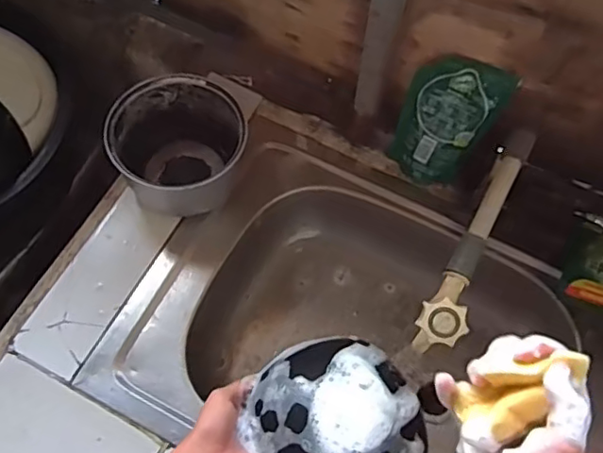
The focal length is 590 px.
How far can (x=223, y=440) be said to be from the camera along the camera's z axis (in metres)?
0.54

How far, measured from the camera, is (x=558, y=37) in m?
0.65

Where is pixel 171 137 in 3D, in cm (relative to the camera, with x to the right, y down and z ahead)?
(-18.6, -12.2, 83.6)

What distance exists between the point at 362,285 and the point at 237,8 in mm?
446

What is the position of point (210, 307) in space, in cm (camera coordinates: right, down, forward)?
(-12.2, 11.0, 77.1)

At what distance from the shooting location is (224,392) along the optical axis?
1.841 ft

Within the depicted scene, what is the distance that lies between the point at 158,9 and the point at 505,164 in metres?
0.61

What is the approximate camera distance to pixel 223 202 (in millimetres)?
826

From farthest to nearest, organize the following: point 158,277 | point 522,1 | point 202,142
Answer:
point 202,142
point 158,277
point 522,1

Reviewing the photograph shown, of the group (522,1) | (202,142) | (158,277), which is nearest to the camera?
(522,1)

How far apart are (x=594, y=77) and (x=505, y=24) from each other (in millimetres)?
111

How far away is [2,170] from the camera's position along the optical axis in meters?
0.80

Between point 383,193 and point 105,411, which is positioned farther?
point 383,193

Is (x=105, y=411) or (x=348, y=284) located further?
(x=348, y=284)

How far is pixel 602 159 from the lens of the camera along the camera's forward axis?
0.79m

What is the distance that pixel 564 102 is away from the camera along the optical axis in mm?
726

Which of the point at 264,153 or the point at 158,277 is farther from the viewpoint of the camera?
the point at 264,153

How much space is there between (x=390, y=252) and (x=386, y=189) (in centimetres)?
9.2

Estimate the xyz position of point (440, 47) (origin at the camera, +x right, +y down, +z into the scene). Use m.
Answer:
(0.162, -0.208, 0.735)

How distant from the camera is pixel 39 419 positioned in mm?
662

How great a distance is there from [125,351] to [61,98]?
0.41 m

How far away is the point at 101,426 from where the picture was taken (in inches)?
26.18

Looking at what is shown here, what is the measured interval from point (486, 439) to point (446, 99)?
480 millimetres
